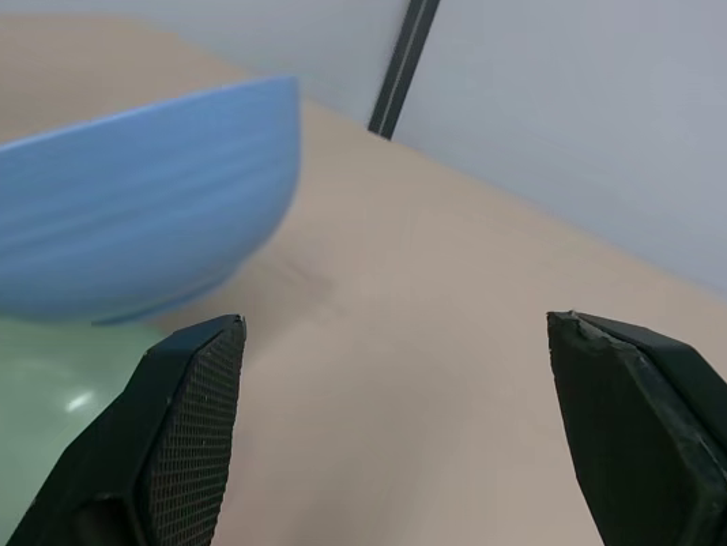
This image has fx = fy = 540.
**Question:** Identify whichever of point (582, 450) and the blue bowl at (109, 218) lies farther from the camera.
**Answer:** the blue bowl at (109, 218)

**Question:** What's the camera depth reading for point (199, 357)? Roughly is fine. Say it as you would aloud.
**Answer:** seventy-five millimetres

**Question:** Calculate the distance from the blue bowl at (109, 218) to point (10, 279). Roughly is fine. Say it as you would aloud.
**Answer:** thirty-five millimetres

**Question:** Does point (10, 279) lie farther from the camera than point (238, 328)?
**Answer:** yes

**Question:** Depth to point (196, 484), please. Roughly is fine. Say it as you would aloud.
**Answer:** seventy-two millimetres

